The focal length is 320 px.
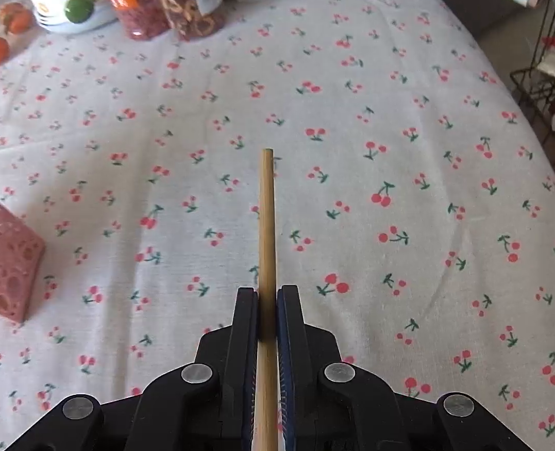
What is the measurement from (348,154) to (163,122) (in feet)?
0.479

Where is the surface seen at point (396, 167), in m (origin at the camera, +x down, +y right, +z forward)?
(-0.037, 0.078, 0.240)

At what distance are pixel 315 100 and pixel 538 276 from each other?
199 mm

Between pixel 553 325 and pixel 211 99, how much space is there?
28.9 cm

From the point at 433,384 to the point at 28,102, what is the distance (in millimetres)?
428

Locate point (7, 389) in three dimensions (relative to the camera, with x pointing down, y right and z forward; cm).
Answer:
(12.0, -18.5, 19.8)

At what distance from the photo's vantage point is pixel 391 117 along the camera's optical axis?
10.18 inches

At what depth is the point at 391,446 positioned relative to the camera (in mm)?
58

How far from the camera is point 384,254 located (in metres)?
0.215

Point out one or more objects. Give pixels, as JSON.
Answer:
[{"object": "bare wooden chopstick", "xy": [266, 209]}]

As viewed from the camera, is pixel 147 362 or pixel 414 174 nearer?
pixel 147 362

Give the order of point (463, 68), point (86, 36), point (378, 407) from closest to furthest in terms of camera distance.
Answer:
point (378, 407) < point (463, 68) < point (86, 36)

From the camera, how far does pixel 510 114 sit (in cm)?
24.5

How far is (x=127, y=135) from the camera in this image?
0.284 m

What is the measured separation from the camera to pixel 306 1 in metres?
0.334

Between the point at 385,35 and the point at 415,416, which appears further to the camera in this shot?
the point at 385,35

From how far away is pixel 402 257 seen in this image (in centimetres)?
21.2

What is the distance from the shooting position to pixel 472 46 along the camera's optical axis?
28.6cm
